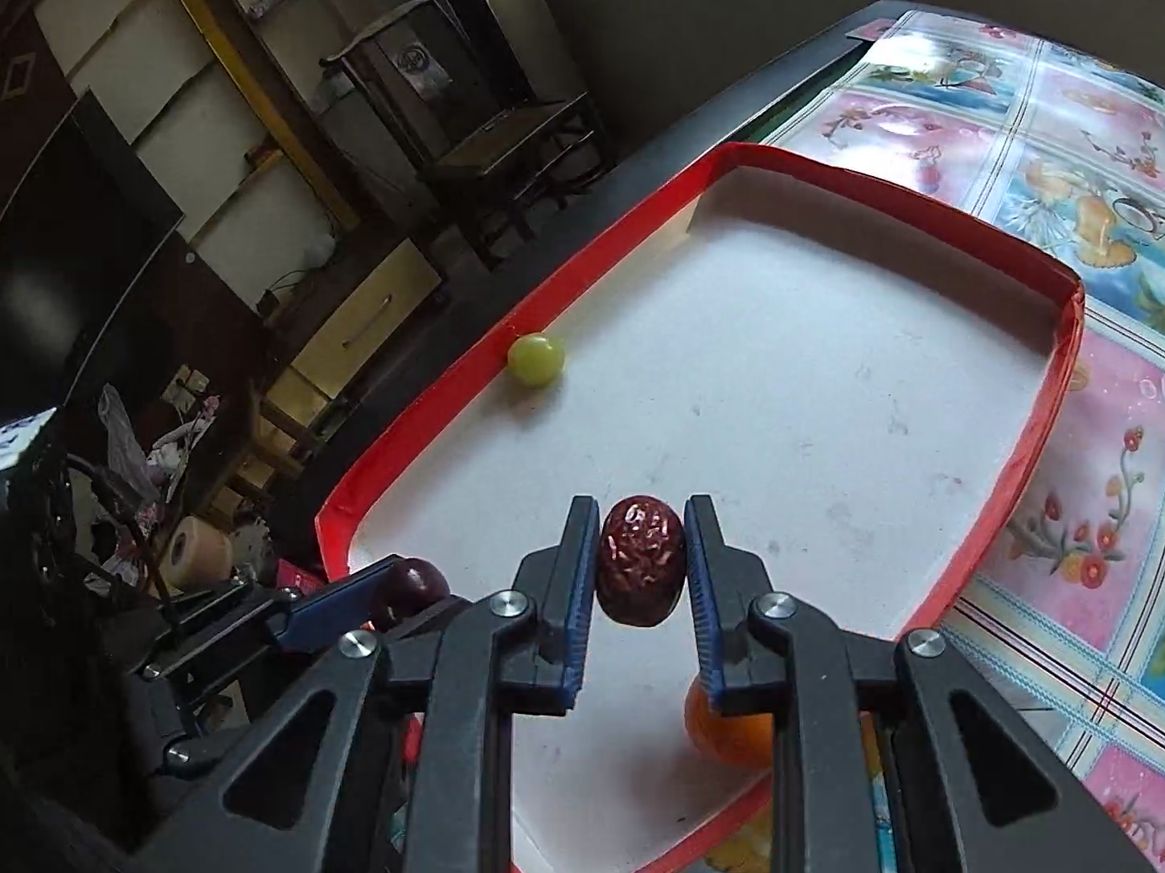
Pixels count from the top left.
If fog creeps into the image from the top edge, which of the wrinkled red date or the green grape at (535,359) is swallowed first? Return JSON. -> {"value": "the green grape"}
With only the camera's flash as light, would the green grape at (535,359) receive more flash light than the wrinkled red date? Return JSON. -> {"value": "no"}
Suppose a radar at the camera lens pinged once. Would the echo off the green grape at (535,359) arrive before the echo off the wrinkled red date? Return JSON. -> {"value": "no"}
